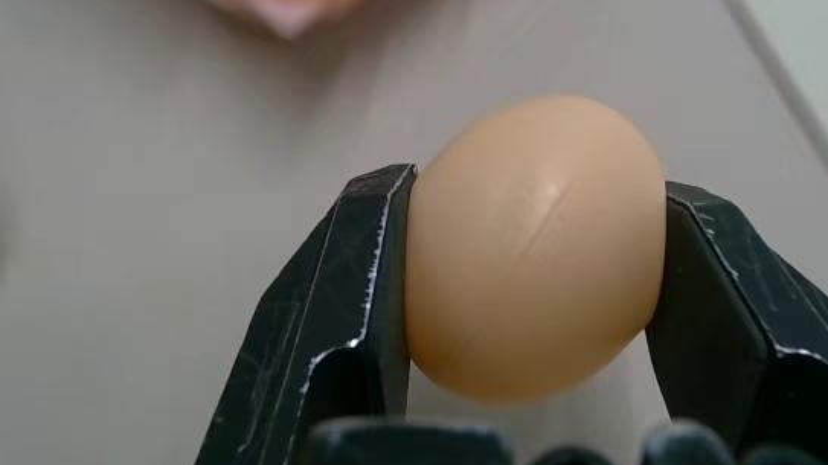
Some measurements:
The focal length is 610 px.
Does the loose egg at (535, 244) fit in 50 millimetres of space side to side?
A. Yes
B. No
A
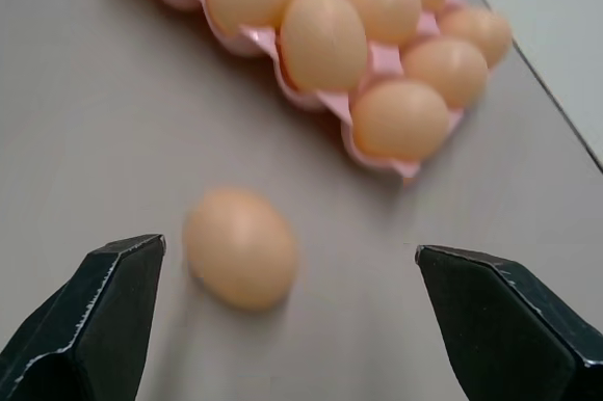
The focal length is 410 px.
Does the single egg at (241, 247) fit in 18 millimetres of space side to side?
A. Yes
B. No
B
